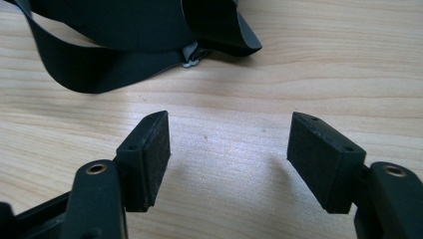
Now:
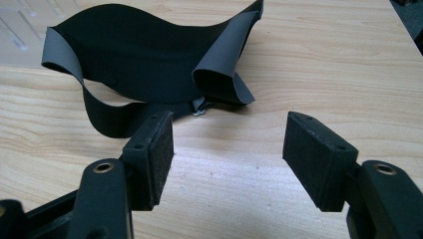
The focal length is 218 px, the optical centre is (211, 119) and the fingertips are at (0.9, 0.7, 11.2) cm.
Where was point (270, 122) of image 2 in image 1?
[280, 77]
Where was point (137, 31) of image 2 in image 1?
out of view
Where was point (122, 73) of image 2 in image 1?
[92, 13]
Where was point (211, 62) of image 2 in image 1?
out of view
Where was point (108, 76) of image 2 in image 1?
[73, 13]
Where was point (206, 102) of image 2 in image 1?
[199, 48]
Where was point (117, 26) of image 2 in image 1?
out of view
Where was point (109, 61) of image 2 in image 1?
out of view
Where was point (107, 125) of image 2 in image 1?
[72, 79]
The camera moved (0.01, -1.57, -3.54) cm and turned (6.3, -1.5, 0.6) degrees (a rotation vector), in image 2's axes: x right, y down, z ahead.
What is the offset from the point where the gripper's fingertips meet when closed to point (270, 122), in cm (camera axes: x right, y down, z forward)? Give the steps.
Match in image 1: (280, 77)
Lens distortion: small
Without the rotation = (280, 77) rotated by (-6.3, 1.5, -0.6) degrees = (285, 100)
Shift in y = 100 - 122 = -22 px
Pixels from centre = 100 - 119 = -19 px
Depth = (focal length * move down - pixels from centre * move ahead) / shift = (218 * (-1.57) - (-19) * (-3.54)) / (-22) = (-342.26 - 67.26) / (-22) = -409.52 / (-22) = 18.6 cm
Right of the camera = (x - centre x) * depth / focal length = (270 - 211) * 18.6 / 218 = 5.0 cm
Down from the camera = (y - centre y) * depth / focal length = (122 - 119) * 18.6 / 218 = 0.3 cm
From the fingertips = (right, down, depth) - fingertips = (5.0, 0.3, 18.6) - (0.9, 0.7, 11.2) = (4.1, -0.4, 7.4) cm
Between the fingers? no
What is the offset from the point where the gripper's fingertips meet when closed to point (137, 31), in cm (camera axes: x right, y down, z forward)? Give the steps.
Match in image 1: out of view, so can't triangulate
Depth ≈ 22.8 cm
Right of the camera = (x - centre x) * depth / focal length = (137 - 211) * 22.8 / 218 = -7.7 cm
Down from the camera = (y - centre y) * depth / focal length = (31 - 119) * 22.8 / 218 = -9.2 cm
From the fingertips = (right, down, depth) - fingertips = (-7.7, -9.2, 22.8) - (0.9, 0.7, 11.2) = (-8.6, -9.9, 11.6) cm
Between the fingers? no
